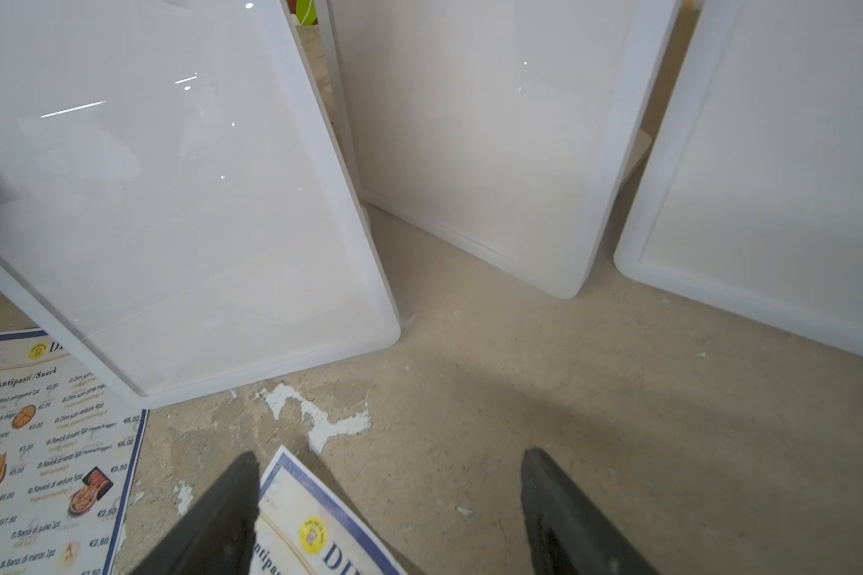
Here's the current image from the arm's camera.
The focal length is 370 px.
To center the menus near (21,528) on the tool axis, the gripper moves 203 mm left and 126 mm down.
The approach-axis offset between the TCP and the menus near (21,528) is 57 mm.
